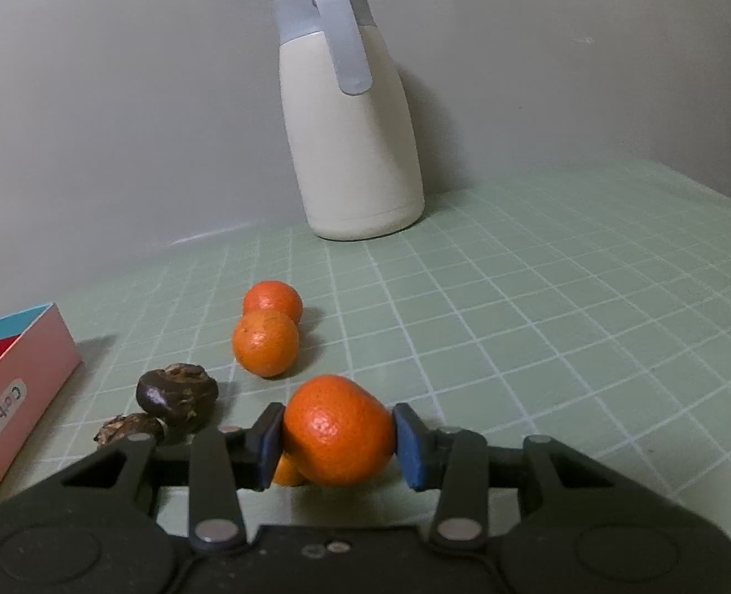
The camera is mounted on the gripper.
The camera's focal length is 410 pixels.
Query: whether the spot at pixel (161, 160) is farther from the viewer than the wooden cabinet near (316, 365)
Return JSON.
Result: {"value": null}
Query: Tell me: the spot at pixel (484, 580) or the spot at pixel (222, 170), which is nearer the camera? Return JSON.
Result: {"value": "spot at pixel (484, 580)"}
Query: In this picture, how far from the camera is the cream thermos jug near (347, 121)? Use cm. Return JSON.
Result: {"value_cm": 36.3}
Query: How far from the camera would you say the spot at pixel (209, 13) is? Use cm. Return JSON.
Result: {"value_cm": 41.1}
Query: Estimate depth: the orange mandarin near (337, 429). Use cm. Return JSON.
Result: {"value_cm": 11.8}
